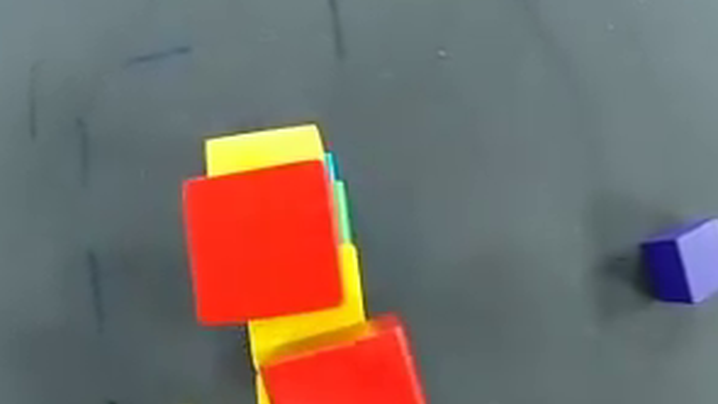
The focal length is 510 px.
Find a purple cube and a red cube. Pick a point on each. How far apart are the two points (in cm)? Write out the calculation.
Purple cube: pixel (690, 266), depth ≈ 18.1 cm
Red cube: pixel (261, 232), depth ≈ 10.0 cm
Offset in the image plane ≈ 16.6 cm
Depth offset = 18.1 - 10.0 = 8.1 cm
Distance = sqrt(offset in the image plane^2 + depth offset^2) = sqrt(16.6^2 + 8.1^2) = 18.5 cm
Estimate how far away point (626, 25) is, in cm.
22.2
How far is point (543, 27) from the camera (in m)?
0.224
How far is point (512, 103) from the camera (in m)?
0.221
